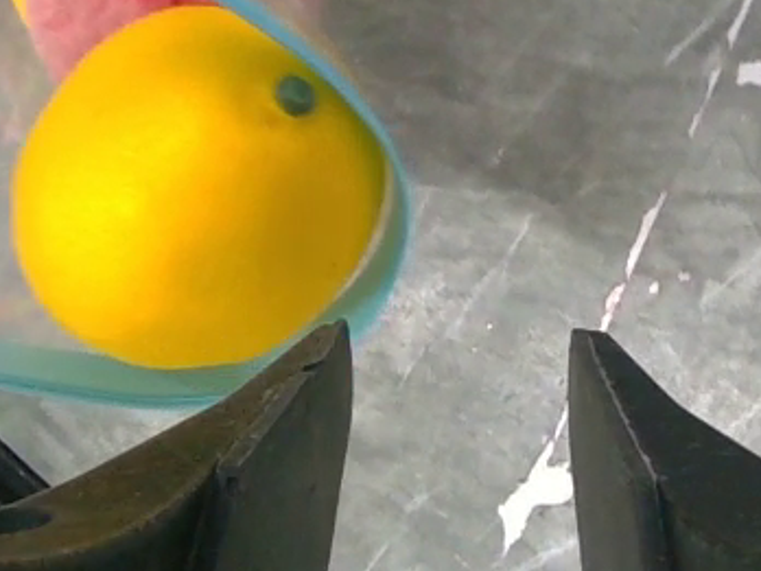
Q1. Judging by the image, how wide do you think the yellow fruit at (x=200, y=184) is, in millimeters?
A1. Approximately 59 mm

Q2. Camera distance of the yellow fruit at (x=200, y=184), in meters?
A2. Approximately 0.153 m

